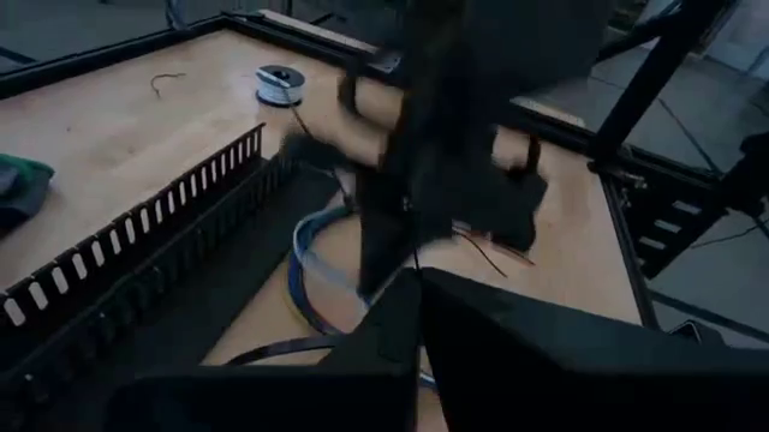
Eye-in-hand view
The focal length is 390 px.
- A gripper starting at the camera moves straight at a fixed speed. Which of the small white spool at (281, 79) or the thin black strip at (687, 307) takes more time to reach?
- The thin black strip
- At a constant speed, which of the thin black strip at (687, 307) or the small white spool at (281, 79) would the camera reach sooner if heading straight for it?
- The small white spool
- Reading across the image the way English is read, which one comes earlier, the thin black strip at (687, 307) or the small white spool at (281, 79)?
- The small white spool
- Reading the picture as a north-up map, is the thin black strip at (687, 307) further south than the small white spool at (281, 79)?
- Yes
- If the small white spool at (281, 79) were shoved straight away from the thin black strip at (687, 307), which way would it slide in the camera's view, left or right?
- Left
